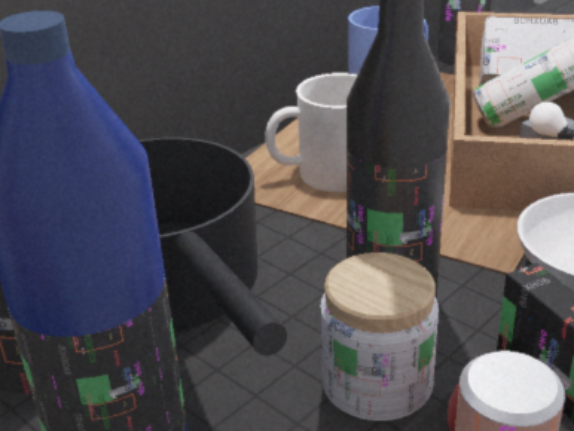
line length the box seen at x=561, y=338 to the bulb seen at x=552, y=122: 32.0cm.
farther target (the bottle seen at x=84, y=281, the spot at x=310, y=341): The spot at x=310, y=341.
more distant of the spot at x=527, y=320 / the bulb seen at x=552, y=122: The bulb seen at x=552, y=122.
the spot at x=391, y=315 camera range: 52.7cm.
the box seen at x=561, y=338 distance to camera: 55.5cm.
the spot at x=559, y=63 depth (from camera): 88.1cm.
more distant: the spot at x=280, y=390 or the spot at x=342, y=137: The spot at x=342, y=137.
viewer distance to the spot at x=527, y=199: 79.2cm.
